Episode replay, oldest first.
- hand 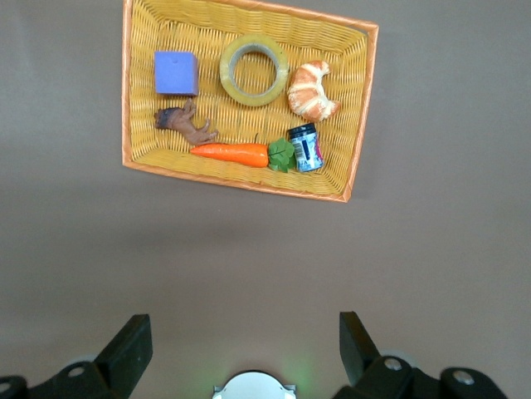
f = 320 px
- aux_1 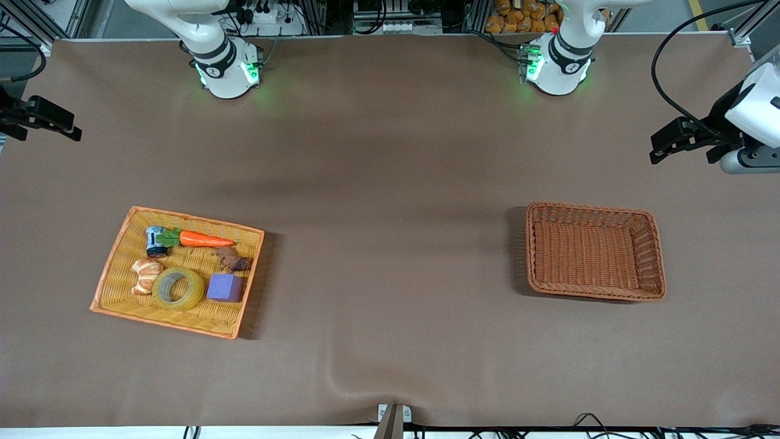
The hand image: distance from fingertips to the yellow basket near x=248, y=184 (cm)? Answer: About 38.9 cm.
